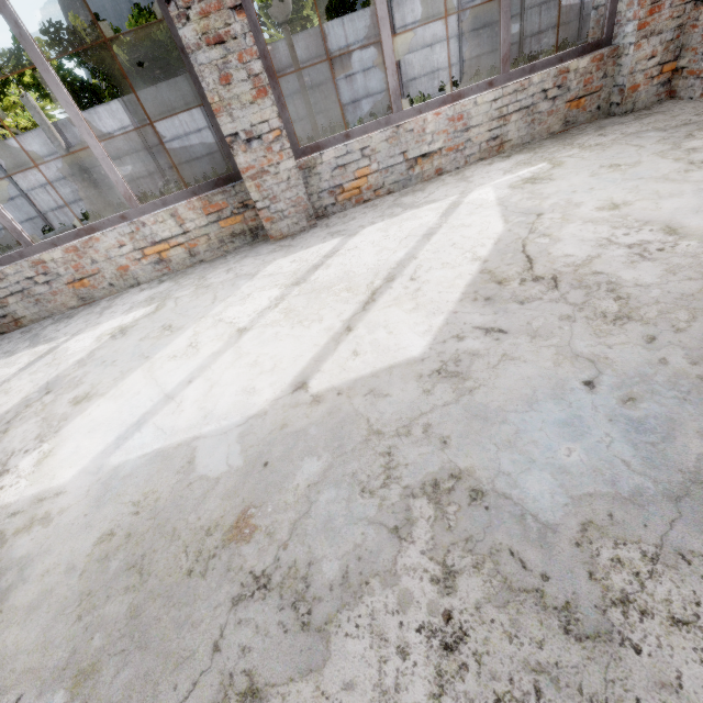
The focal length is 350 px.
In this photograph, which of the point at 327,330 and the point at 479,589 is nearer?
the point at 479,589

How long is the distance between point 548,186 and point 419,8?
1675 centimetres

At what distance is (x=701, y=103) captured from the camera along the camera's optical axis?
12.7ft

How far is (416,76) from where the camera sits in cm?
1594

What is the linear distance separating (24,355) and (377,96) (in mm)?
17684

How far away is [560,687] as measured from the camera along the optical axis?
988mm

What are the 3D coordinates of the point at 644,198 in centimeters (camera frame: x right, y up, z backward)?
(230, 120, -276)

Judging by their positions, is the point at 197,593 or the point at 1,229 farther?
the point at 1,229

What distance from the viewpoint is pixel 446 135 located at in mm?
4164

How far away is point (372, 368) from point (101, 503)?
170 centimetres

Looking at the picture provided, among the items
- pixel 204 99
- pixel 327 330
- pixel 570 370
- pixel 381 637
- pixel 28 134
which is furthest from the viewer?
pixel 28 134

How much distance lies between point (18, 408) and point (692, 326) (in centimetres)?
473

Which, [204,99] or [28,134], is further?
[28,134]

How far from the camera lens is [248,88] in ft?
11.0

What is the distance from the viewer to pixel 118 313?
3.94 m

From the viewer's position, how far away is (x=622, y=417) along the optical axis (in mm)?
1510

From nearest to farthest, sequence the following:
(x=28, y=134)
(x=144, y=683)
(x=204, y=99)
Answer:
(x=144, y=683)
(x=204, y=99)
(x=28, y=134)

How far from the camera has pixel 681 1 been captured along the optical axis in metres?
3.70

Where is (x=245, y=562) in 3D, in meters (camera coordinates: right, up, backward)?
(-0.45, -0.89, -1.49)

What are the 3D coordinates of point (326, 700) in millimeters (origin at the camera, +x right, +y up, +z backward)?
(-77, -1090, -1099)

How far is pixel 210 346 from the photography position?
113 inches

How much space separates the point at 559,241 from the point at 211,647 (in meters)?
3.13

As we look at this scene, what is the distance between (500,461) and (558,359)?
692 millimetres
